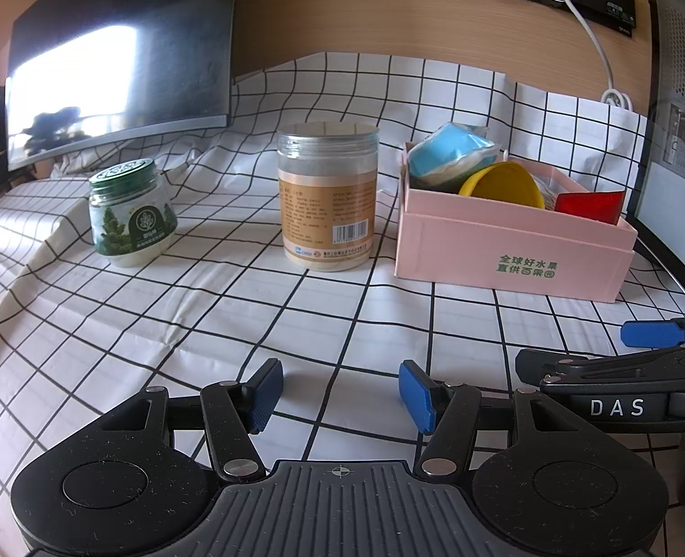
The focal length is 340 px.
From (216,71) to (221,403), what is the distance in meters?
0.35

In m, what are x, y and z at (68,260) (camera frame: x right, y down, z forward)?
(-0.267, -0.021, 0.247)

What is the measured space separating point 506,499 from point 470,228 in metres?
0.16

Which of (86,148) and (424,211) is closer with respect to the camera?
(424,211)

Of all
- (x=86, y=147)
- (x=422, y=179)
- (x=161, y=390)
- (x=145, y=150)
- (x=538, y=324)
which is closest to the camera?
(x=161, y=390)

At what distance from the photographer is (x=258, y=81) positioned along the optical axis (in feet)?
1.34

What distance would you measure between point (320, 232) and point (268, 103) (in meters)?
0.32

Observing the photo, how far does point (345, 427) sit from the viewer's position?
12.8 centimetres

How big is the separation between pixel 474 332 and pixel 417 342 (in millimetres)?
35

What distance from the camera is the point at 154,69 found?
0.30 metres

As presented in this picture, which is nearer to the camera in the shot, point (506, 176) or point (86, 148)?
point (506, 176)

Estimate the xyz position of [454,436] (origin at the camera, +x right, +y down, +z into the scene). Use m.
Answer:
(0.027, 0.037, 0.070)

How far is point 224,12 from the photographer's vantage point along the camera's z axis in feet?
0.86

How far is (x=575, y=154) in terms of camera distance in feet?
1.08

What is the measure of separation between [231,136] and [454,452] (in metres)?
0.47

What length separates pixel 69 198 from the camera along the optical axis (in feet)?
1.01

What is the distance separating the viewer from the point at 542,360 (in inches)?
5.12

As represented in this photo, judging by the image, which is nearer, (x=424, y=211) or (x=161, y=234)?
(x=424, y=211)

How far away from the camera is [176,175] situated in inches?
15.54

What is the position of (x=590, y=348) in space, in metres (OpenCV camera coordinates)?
(0.151, 0.041, 0.160)

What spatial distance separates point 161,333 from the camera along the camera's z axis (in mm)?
173

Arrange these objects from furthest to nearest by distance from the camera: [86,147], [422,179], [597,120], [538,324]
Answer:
[86,147]
[597,120]
[422,179]
[538,324]

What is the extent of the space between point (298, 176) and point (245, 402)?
0.14 m
